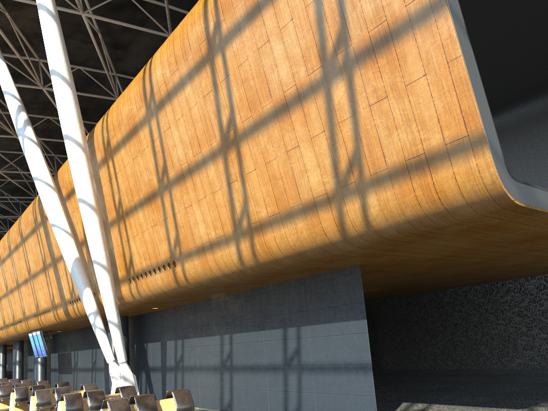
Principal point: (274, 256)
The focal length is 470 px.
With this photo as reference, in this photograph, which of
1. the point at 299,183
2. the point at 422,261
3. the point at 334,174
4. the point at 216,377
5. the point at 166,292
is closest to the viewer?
the point at 334,174

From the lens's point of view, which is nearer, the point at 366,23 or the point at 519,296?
the point at 366,23

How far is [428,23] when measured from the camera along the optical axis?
5.44 metres

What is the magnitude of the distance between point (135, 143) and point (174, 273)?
10.7ft

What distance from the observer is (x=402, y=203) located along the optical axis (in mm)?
6190

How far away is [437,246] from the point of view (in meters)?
7.80

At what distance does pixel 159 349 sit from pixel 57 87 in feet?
27.8

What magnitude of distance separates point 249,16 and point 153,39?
19.7 m

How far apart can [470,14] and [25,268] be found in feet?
65.2

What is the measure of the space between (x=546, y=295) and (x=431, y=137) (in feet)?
43.5

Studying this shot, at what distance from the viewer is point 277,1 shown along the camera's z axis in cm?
707

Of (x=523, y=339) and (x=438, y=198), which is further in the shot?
(x=523, y=339)

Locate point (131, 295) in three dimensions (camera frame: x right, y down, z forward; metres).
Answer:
(-4.02, 1.10, 13.30)

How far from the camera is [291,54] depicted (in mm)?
7078

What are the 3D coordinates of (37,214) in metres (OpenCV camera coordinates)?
(-9.15, -1.64, 18.27)

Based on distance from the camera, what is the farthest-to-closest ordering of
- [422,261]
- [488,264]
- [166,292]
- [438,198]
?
[166,292] → [488,264] → [422,261] → [438,198]

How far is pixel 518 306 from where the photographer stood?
55.7 feet

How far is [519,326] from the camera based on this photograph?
1692 centimetres

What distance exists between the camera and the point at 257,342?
11539 mm

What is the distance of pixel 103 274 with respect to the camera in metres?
13.2

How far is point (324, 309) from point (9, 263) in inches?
776

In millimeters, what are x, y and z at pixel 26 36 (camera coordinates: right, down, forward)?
(-11996, -10666, 22866)

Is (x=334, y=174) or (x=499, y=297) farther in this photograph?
(x=499, y=297)
